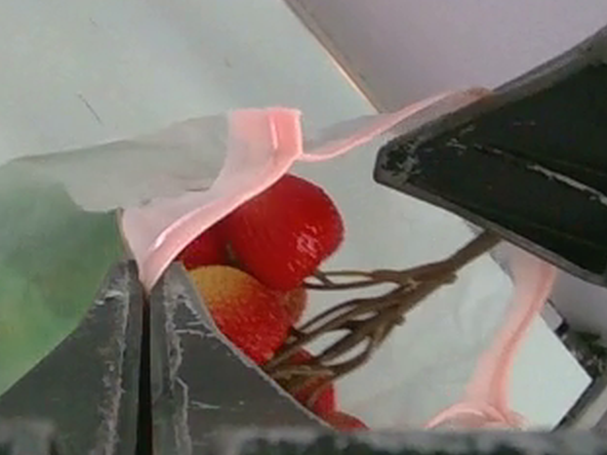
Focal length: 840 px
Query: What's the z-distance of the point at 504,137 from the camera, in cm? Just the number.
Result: 26.2
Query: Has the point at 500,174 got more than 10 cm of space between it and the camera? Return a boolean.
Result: true
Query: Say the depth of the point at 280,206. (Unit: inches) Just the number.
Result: 10.1
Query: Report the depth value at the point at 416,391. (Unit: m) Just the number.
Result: 0.617
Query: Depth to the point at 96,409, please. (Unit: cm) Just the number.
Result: 8.2
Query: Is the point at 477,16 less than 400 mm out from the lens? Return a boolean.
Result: false
